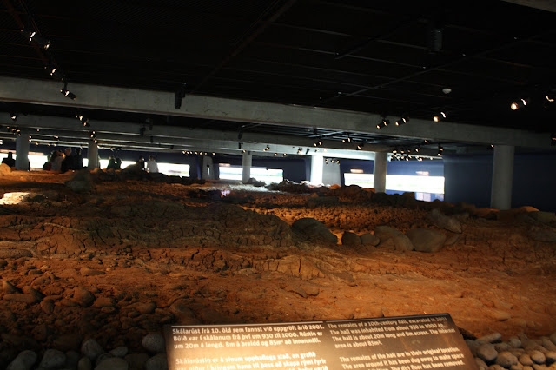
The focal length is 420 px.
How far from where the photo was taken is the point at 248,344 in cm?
343

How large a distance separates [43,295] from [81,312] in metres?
0.82

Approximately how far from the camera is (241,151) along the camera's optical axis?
44.5 m

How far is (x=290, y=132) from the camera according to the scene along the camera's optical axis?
26531 mm

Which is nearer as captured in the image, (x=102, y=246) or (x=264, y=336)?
(x=264, y=336)

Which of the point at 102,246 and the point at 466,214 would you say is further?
the point at 466,214

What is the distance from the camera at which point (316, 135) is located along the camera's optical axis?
2636cm

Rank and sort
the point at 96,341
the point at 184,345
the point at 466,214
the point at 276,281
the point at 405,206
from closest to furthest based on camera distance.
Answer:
the point at 184,345 → the point at 96,341 → the point at 276,281 → the point at 466,214 → the point at 405,206

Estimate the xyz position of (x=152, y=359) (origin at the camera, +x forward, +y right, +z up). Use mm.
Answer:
(3701, -1118, -1552)

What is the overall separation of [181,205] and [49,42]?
4956 millimetres

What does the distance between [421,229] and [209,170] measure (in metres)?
52.8

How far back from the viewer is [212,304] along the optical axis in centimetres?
563

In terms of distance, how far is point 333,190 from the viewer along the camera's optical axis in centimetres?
3048

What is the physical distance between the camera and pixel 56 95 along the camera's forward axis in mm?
13664

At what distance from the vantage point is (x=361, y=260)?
974 cm

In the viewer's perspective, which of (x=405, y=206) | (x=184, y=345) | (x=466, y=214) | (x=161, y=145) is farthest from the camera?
(x=161, y=145)

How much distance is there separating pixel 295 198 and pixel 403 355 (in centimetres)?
2168

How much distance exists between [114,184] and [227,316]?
19.2m

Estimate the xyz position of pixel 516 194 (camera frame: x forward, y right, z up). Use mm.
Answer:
(24562, 14098, -591)

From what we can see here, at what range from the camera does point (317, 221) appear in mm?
12289

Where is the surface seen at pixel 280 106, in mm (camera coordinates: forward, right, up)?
(15758, 82, 2982)

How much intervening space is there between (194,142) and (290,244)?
92.3 feet

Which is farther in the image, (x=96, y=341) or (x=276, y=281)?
(x=276, y=281)
